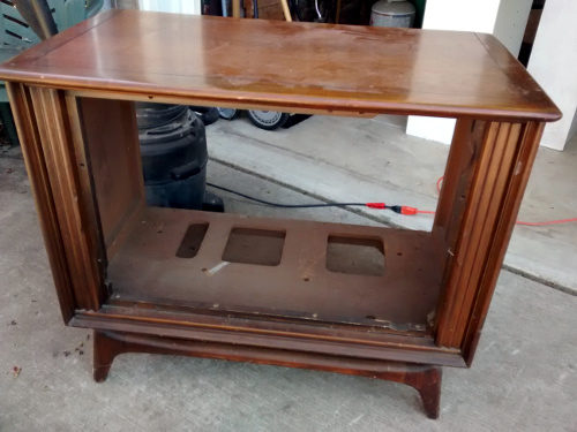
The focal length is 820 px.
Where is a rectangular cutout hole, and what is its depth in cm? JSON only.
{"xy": [254, 247], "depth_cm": 209.7}
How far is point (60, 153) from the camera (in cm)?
149.8
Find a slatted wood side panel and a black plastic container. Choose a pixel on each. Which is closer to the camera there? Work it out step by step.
Slatted wood side panel: at (43, 195), depth ≈ 153.1 cm
Black plastic container: at (172, 156), depth ≈ 208.1 cm
Compare the depths: 153.1 < 208.1
Closer to the camera: slatted wood side panel
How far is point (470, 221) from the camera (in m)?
1.47
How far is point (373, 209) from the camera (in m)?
2.37
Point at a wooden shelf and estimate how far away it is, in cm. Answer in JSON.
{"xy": [285, 274], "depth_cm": 179.6}
